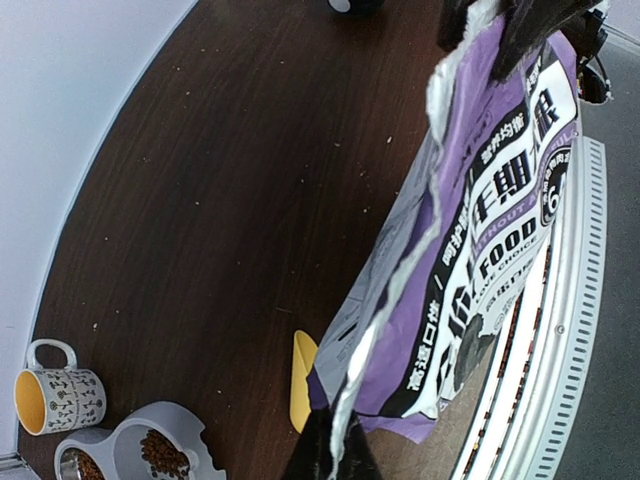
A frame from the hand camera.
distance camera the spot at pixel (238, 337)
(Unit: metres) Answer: About 0.381 metres
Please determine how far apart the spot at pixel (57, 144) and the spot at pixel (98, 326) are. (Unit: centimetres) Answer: About 33.8 centimetres
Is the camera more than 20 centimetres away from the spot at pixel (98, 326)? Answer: Yes
